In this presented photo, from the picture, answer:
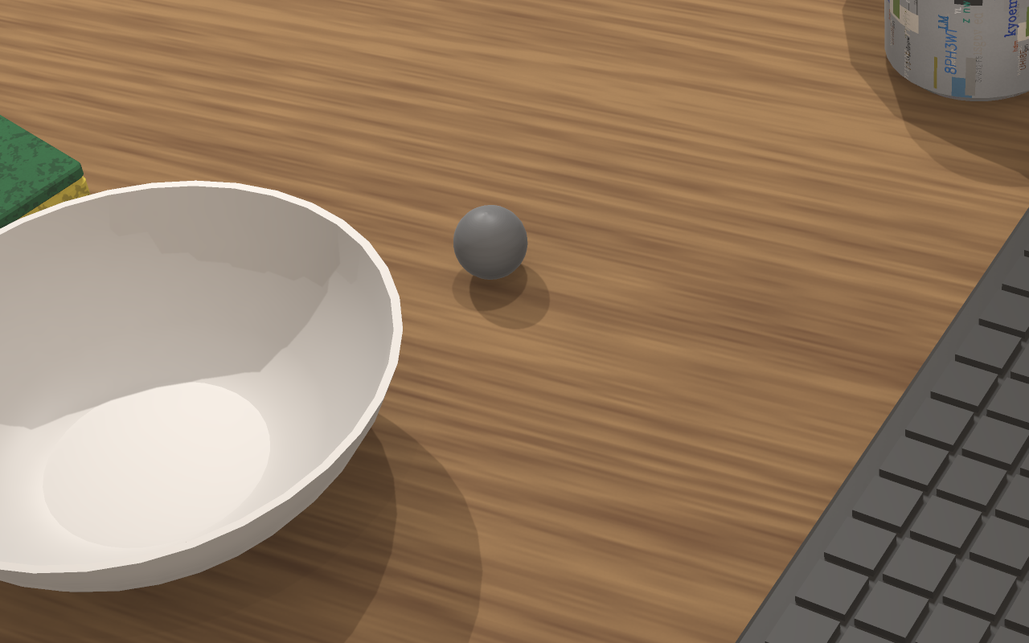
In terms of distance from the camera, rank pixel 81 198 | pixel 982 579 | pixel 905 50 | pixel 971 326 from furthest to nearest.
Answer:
pixel 905 50
pixel 81 198
pixel 971 326
pixel 982 579

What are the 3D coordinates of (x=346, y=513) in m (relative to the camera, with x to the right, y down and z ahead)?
(-0.055, 0.063, 0.698)

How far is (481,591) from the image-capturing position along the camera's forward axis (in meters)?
0.666

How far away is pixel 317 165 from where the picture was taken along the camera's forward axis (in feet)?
2.754

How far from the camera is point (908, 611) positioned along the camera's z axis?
0.619 m

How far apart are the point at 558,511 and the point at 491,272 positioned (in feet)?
0.365

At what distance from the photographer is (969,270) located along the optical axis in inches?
29.49

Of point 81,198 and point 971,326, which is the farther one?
point 81,198

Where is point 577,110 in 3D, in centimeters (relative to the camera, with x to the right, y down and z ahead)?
(2.5, -8.3, 84.6)

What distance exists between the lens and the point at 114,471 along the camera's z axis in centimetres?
72.0

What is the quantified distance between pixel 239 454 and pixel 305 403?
28 mm

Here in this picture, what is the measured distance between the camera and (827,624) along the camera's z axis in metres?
0.619

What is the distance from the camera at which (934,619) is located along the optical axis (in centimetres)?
61.6

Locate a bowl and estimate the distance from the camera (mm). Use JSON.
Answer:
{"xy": [178, 377], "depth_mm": 750}

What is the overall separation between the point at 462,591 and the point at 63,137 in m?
0.310

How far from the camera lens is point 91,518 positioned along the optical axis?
70.4 cm

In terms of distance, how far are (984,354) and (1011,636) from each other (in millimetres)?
116

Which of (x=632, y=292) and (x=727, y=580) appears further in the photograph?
(x=632, y=292)
